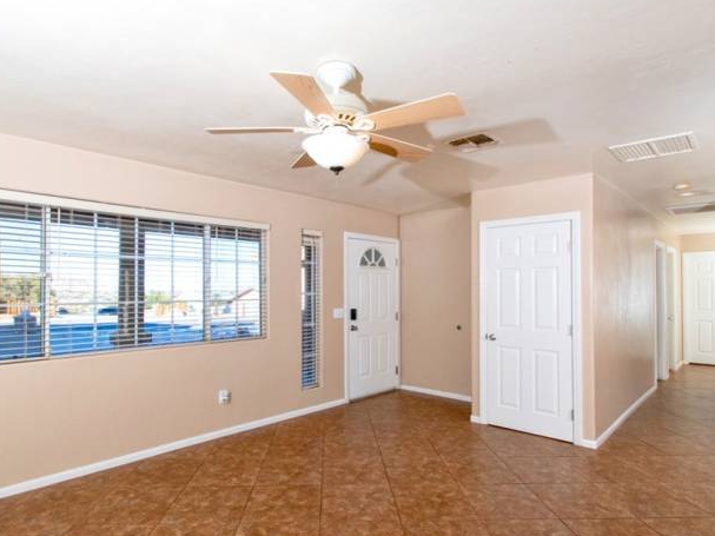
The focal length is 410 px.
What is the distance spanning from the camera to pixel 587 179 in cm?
370

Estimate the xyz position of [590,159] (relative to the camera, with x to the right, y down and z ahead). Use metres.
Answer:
(1.81, -0.84, 3.30)

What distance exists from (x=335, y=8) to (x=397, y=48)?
0.36m

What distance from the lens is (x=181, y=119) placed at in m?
2.54

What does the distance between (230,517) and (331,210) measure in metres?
3.33

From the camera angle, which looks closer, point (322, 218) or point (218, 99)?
point (218, 99)

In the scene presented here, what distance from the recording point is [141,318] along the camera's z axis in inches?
135

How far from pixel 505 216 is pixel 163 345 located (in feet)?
11.3

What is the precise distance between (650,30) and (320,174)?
2.58 m

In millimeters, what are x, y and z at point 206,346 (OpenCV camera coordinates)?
(-1407, 737, 3790)

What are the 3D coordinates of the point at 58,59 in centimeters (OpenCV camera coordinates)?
(-137, -95, 187)

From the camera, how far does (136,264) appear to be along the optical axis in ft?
11.2

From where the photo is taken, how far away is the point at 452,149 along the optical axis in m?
3.05

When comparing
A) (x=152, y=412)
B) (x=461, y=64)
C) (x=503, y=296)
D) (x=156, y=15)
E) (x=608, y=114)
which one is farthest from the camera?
(x=503, y=296)

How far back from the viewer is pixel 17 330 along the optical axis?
9.19 ft

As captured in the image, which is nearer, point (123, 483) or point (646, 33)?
point (646, 33)

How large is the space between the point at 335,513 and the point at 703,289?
8.00 m

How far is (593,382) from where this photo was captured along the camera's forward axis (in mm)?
3671

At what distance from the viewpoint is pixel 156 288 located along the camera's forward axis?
3.53 metres

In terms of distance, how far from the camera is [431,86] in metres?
2.12

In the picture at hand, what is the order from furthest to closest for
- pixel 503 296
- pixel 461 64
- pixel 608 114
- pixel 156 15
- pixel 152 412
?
pixel 503 296 → pixel 152 412 → pixel 608 114 → pixel 461 64 → pixel 156 15

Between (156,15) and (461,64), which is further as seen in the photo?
(461,64)

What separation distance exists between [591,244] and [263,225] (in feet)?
10.1
